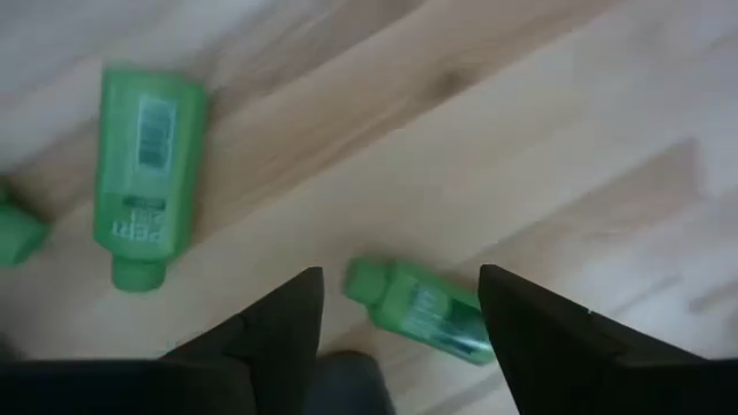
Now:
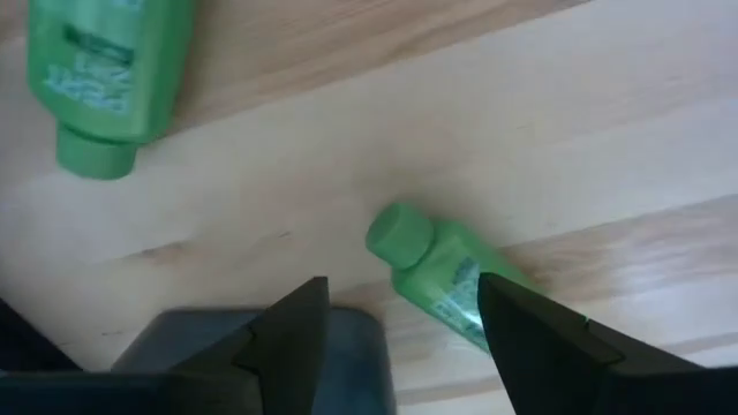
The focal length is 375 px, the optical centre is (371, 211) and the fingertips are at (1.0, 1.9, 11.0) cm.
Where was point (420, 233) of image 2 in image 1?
[377, 274]
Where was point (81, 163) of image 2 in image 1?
[130, 282]
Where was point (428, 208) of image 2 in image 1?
[381, 257]
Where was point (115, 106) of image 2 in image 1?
[155, 236]
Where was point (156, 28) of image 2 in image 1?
[176, 181]
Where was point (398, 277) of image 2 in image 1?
[372, 312]
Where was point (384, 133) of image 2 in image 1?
[335, 213]
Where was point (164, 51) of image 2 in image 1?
[183, 195]
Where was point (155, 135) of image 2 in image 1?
[179, 250]
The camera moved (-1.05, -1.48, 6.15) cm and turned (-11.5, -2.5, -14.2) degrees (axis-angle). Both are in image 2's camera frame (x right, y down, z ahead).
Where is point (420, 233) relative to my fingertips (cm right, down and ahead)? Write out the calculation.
Same point in image 1: (377, 274)
Lens distortion: small
With the camera's turn undone = (377, 274) rotated by (11.5, 2.5, 14.2) degrees = (387, 200)
Disparity in x = 387 − 420 = -33 px
Pixels from centre = 387 − 371 = 16 px
Depth = (focal length × move right − pixels from centre × move ahead) ÷ disparity = (375 × (-1.05) − 16 × 6.15) ÷ (-33) = (-393.75 − 98.4) ÷ (-33) = -492.15 ÷ (-33) = 14.9 cm
Right of the camera = (x − centre x) × depth ÷ focal length = (420 − 371) × 14.9 ÷ 375 = 1.9 cm
Down from the camera = (y − centre y) × depth ÷ focal length = (233 − 211) × 14.9 ÷ 375 = 0.9 cm
From the fingertips = (right, down, depth) − fingertips = (1.9, 0.9, 14.9) − (1.0, 1.9, 11.0) = (0.9, -1.0, 3.9) cm
If I closed now, would that point be between the fingertips? no
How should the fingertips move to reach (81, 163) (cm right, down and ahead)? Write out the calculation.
Same point in image 1: (130, 282)
Lens distortion: small
With the camera's turn undone = (130, 282) rotated by (11.5, 2.5, 14.2) degrees = (152, 149)
Disparity in x = 152 − 81 = 71 px
Pixels from centre = 152 − 371 = -219 px
Depth = (focal length × move right − pixels from centre × move ahead) ÷ disparity = (375 × (-1.05) − (-219) × 6.15) ÷ 71 = (-393.75 − (-1346.85)) ÷ 71 = 953.1 ÷ 71 = 13.4 cm
Right of the camera ≈ -10.5 cm
Down from the camera ≈ -1.8 cm
From the fingertips = (right, down, depth) − fingertips = (-10.5, -1.8, 13.4) − (1.0, 1.9, 11.0) = (-11.5, -3.7, 2.4) cm
If I closed now, would that point be between the fingertips? no
